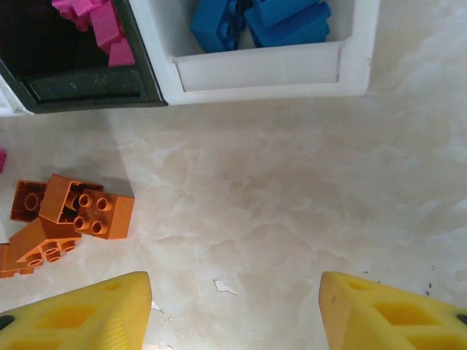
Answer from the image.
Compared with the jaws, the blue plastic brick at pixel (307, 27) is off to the right.
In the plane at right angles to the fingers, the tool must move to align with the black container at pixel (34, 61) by 150 millimeters left and 58 millimeters up.
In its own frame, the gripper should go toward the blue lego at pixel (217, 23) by 10 millimeters left and 82 millimeters up.
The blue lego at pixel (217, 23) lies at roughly 177 millimeters from the camera.
